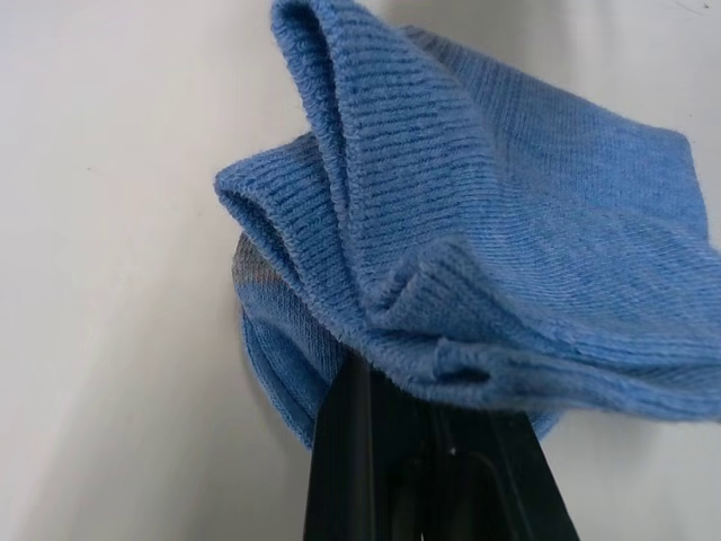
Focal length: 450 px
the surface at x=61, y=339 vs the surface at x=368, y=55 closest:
the surface at x=368, y=55
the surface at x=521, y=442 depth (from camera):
6 centimeters
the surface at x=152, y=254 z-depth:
12 centimeters
